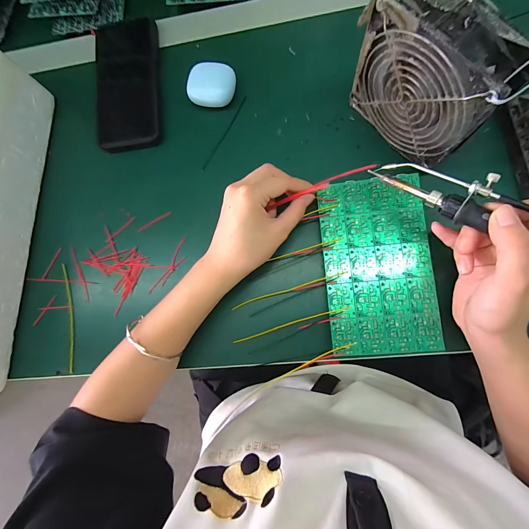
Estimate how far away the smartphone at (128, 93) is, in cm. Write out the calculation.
Edges: (125, 20), (131, 150)
Physical size parallel to the image plane ~ 15.9 cm
Apparent size = sqrt((131 - 125)**2 + (150 - 20)**2) = 130 px
Focal length ~ 280 px
Depth = focal length * physical size / apparent size = 280 * 15.9 / 130 = 34.2 cm
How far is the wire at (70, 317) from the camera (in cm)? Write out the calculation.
Edges: (65, 264), (71, 374)
Physical size parallel to the image plane ~ 13.0 cm
Apparent size = sqrt((71 - 65)**2 + (374 - 264)**2) = 110 px
Depth = focal length * physical size / apparent size = 280 * 13.0 / 110 = 33.1 cm
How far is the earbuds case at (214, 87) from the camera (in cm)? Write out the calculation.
Edges: (186, 85), (236, 85)
Physical size parallel to the image plane ~ 5.8 cm
Apparent size = 236 - 186 = 50 px
Depth = focal length * physical size / apparent size = 280 * 5.8 / 50 = 32.5 cm
